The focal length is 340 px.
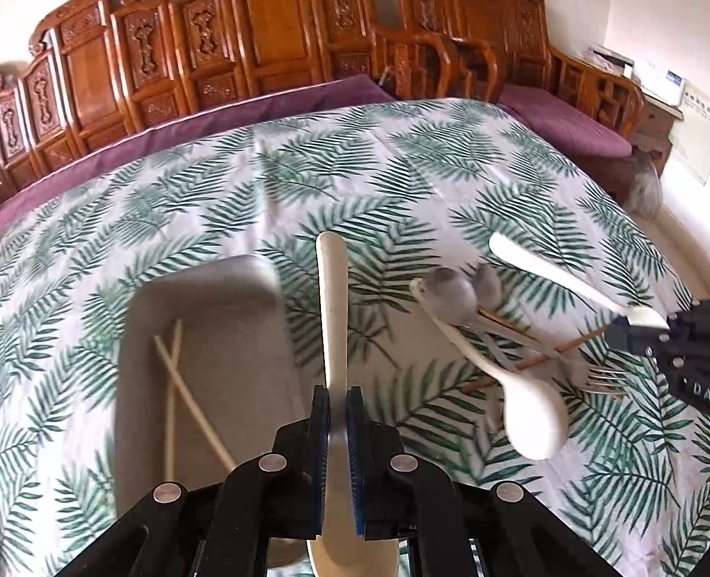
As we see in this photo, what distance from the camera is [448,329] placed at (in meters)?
0.263

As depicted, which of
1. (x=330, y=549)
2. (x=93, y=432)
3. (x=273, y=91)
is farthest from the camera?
(x=273, y=91)

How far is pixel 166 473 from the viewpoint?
0.186 m

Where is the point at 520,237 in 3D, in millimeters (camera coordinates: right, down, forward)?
(180, -58, 338)

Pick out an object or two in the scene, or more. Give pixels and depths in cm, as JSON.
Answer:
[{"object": "fern-print cloth", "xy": [393, 168], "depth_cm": 42.6}]

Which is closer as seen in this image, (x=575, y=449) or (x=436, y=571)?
(x=436, y=571)

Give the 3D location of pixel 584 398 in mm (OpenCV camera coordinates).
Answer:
(186, 84, 218)

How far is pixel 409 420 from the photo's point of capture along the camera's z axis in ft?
0.716

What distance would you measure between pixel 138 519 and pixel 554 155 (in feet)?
2.113

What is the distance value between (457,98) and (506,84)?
0.762 meters

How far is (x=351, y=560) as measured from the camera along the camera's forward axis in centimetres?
10.0

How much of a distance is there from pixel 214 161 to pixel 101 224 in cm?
19.9

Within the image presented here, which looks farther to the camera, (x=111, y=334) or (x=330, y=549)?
(x=111, y=334)

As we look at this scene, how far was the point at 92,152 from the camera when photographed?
947 mm

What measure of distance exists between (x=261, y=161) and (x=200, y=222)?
0.464ft

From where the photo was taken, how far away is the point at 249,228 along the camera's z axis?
35.4 centimetres

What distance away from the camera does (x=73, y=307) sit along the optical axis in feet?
0.956

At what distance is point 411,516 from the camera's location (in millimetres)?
61
